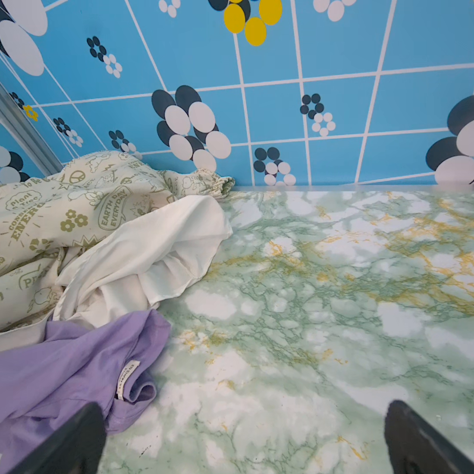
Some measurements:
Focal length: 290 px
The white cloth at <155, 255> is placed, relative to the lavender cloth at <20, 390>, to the right in this shot.
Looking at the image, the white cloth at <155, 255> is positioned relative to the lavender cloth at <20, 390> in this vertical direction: up.
